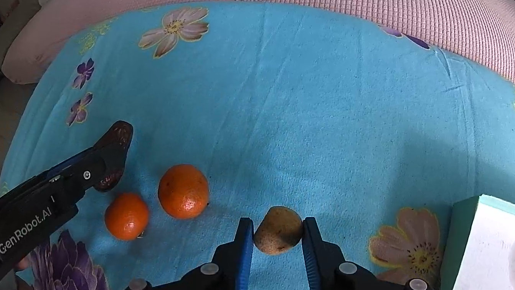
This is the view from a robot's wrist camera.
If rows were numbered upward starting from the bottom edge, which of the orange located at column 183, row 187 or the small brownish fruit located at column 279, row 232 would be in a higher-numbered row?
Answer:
The orange.
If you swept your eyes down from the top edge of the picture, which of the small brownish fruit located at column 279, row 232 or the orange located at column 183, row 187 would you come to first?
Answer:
The orange.
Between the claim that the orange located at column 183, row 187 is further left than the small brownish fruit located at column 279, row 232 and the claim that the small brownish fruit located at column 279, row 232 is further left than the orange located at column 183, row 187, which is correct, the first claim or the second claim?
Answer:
The first claim.
